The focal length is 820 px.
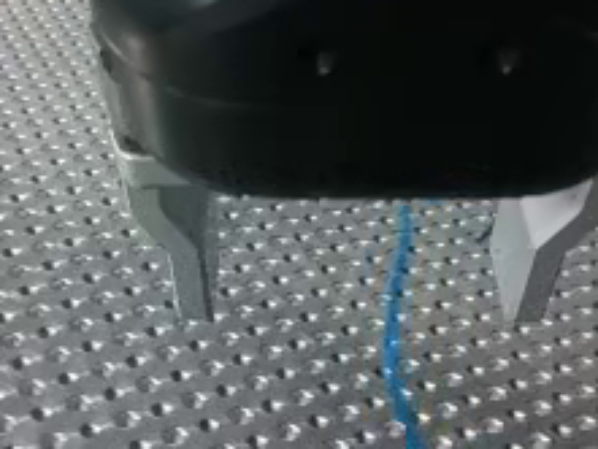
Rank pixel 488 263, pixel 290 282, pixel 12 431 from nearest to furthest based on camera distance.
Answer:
pixel 12 431 → pixel 290 282 → pixel 488 263

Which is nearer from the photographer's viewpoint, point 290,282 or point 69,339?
point 69,339

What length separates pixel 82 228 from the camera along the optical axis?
1.335 feet

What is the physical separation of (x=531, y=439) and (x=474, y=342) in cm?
5.9

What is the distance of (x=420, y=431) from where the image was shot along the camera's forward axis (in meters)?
0.339

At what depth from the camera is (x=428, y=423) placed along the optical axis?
1.132 feet

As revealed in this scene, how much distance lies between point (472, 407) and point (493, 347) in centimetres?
4.1

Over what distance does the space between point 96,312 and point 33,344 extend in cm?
3.2

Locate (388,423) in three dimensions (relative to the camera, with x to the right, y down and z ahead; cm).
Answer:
(3.7, 8.3, 34.0)

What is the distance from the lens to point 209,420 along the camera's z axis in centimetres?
32.4

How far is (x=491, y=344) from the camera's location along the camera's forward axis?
392 mm

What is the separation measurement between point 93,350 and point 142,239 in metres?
0.076

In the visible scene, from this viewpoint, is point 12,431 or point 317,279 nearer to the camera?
point 12,431

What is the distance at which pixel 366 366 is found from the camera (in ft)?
1.197

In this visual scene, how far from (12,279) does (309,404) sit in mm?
145

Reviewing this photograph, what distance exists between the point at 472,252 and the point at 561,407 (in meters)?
0.111

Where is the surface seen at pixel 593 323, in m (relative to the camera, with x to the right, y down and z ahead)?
(0.151, 0.051, 0.421)

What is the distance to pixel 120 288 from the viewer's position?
377 mm

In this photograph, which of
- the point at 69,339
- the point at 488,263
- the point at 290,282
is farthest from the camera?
the point at 488,263

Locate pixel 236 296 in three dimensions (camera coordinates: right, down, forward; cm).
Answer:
(-2.9, 3.4, 38.7)

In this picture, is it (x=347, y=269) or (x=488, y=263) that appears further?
(x=488, y=263)

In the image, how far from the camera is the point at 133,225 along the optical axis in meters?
0.416

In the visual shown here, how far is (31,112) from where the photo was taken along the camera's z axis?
488 mm
